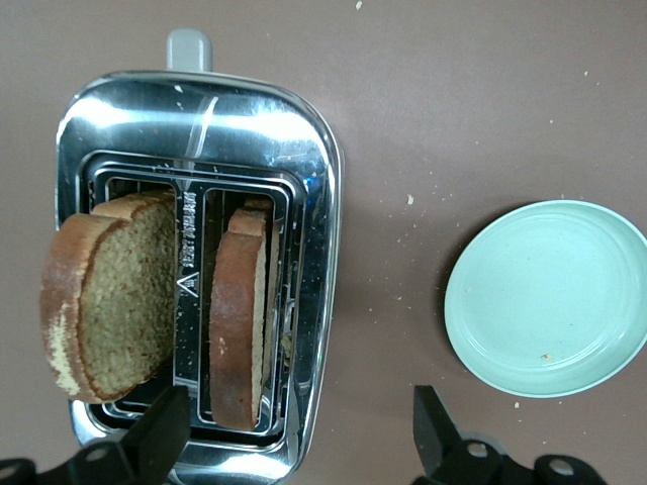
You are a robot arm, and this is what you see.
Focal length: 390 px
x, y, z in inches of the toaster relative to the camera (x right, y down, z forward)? (-2.5, -2.2, 7.6)
